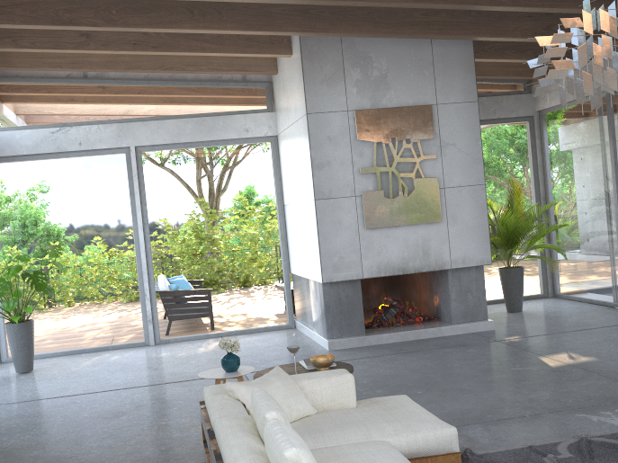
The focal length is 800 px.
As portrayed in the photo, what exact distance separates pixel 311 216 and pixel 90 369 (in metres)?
3.12

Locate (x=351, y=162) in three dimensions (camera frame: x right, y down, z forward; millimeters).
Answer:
(478, -783, 9048)

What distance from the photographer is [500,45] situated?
390 inches

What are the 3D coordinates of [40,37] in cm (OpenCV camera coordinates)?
(-298, -216, 884)

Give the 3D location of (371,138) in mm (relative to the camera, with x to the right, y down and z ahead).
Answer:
(711, -1057, 9052)

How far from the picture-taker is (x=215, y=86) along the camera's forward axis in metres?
10.9

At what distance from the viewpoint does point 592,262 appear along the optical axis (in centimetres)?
1070

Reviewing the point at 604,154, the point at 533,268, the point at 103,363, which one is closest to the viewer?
the point at 103,363

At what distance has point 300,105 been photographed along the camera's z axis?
30.2ft

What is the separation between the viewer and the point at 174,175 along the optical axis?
35.4ft

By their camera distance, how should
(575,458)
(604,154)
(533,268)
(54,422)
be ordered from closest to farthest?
1. (575,458)
2. (54,422)
3. (604,154)
4. (533,268)

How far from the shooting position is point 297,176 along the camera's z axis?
986cm

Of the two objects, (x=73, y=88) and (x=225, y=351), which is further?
(x=73, y=88)

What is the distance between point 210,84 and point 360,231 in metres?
3.28

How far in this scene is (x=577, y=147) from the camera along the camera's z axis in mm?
10805

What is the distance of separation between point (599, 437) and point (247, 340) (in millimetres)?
5964

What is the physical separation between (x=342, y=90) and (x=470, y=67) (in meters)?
1.55

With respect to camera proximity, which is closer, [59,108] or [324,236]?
[324,236]

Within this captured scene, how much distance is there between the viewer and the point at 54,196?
34.4 ft

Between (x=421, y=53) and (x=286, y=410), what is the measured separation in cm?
561

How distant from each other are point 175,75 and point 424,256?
4.25 meters

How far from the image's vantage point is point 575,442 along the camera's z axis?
16.1ft

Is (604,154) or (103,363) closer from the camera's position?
(103,363)
